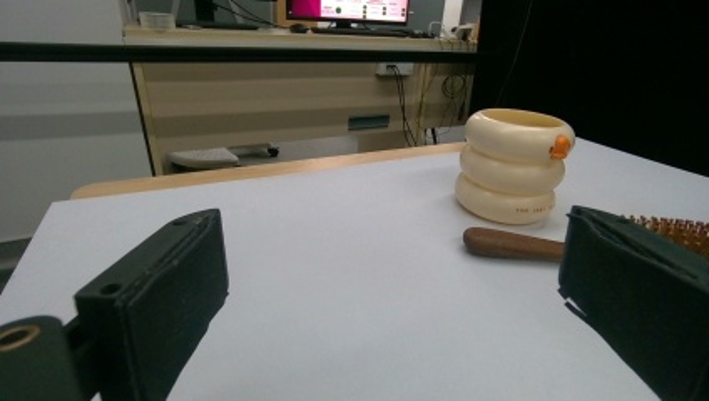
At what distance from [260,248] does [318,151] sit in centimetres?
180.3

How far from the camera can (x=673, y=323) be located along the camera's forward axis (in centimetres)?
6.2

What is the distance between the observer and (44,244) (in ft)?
0.944

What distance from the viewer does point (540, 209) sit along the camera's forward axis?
1.143 ft

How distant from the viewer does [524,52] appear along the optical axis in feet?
4.248

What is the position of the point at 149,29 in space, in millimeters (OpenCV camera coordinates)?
(-644, -540, 1135)

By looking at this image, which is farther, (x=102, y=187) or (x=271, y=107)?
(x=271, y=107)

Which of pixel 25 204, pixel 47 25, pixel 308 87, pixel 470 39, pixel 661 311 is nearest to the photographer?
pixel 661 311

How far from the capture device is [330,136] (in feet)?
5.317

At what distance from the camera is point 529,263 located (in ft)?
0.995

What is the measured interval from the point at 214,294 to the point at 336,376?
0.135 m

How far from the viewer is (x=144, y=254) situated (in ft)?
0.222

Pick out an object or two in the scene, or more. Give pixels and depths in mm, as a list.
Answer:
- cup (512, 167): 333 mm
- brush handle (510, 244): 299 mm

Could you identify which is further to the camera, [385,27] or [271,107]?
[385,27]

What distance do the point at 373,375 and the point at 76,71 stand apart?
1.312 metres

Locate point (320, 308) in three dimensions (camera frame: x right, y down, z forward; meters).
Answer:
(-0.022, 0.072, 0.241)

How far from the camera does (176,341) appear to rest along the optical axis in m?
0.068

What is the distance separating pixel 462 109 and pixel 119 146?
1509 millimetres
